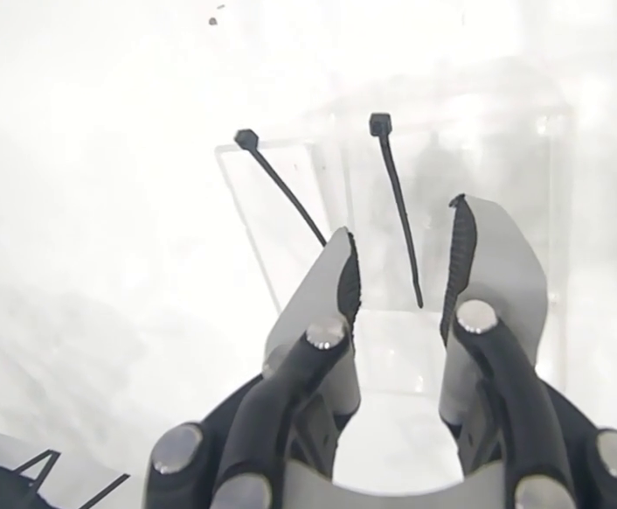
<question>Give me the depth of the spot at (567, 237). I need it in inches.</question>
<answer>About 4.6 inches.</answer>
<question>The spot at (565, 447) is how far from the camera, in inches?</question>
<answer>About 2.5 inches.</answer>
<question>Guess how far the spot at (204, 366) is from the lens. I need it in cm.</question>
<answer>About 25.9 centimeters.</answer>
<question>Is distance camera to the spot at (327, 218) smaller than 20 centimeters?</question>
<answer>Yes.</answer>
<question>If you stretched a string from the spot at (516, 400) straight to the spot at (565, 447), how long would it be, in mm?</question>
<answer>About 13 millimeters.</answer>
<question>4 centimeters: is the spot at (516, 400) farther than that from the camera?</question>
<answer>Yes.</answer>
